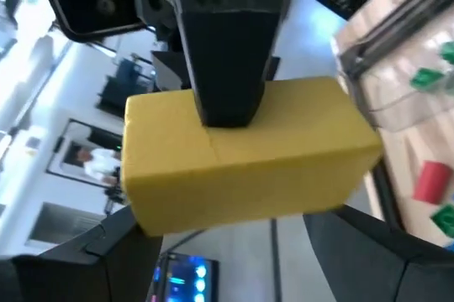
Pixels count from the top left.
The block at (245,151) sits 4.6 centimeters from the gripper's fingertips.
